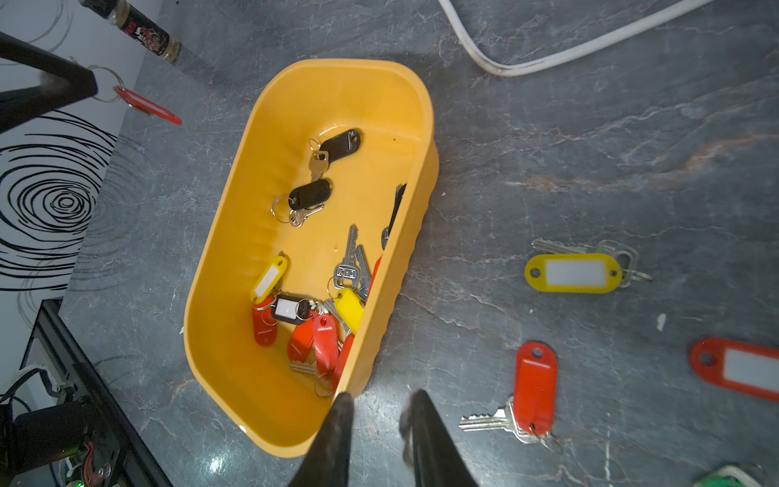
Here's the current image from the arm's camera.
Question: hmm, the yellow storage box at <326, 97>... left of my hand or right? Use a full sentence.
Answer: Relative to my fingers, the yellow storage box is on my left.

Question: whats the distance gripper tips -> the yellow-tagged key at <577, 272>
Roughly is fine. Use a full sentence.
Answer: Measured from the fingertips, the yellow-tagged key at <577, 272> is 14 cm away.

Question: How far does the yellow tag at <350, 310> sit from the gripper fingertips? Roughly is fine. Reply in plain English.
Answer: Straight-line range from the fingertips to the yellow tag at <350, 310>: 13 cm.

Question: In the left-right direction, how far is the red-tagged key at <534, 382> from the fingers? Roughly is fine. Use a full sentence.
Answer: In the left-right direction, the red-tagged key at <534, 382> is displaced from the claw by 9 cm to the right.

